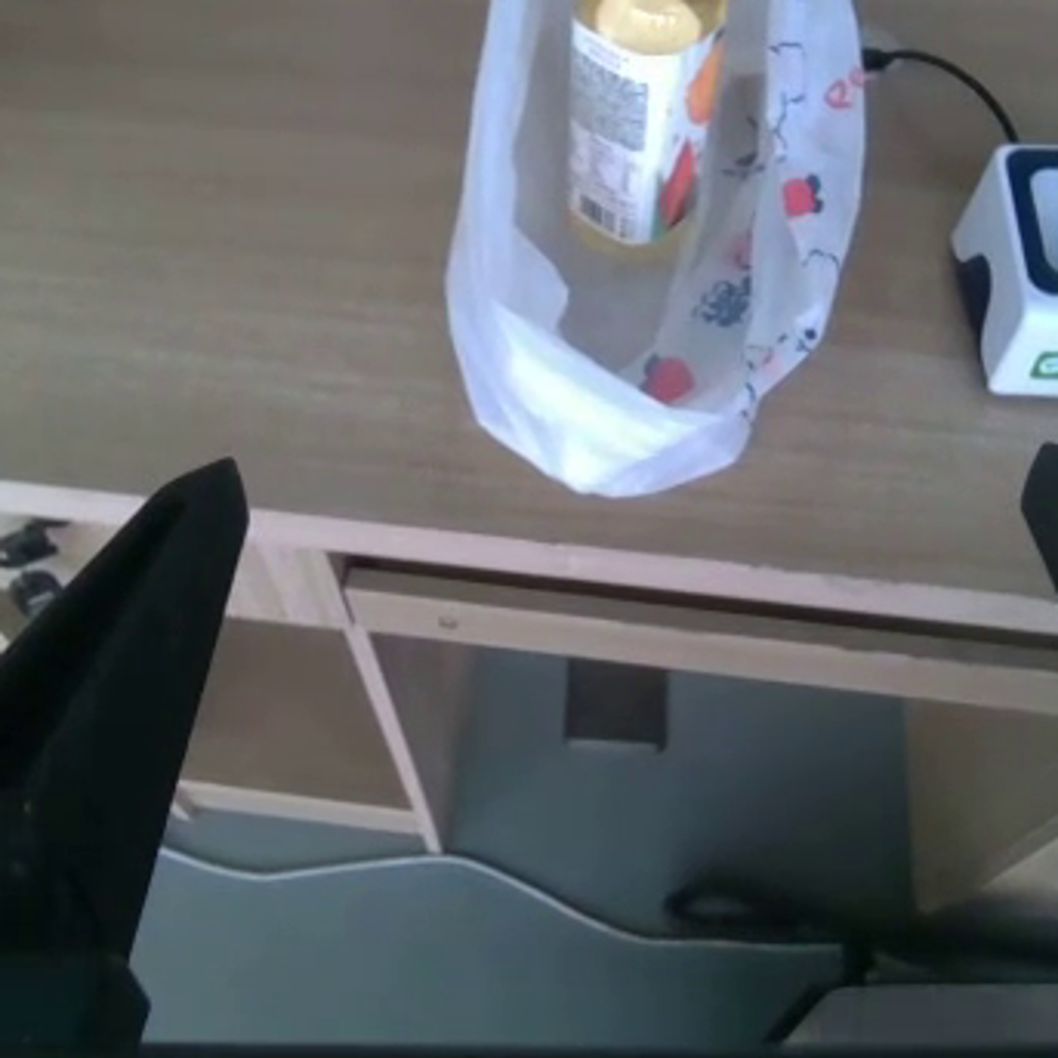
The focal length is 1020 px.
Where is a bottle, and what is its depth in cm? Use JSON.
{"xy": [649, 16], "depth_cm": 43.9}
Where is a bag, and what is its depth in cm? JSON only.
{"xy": [603, 408], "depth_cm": 39.4}
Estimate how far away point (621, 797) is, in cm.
112.4
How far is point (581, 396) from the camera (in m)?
0.392
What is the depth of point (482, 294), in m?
0.395
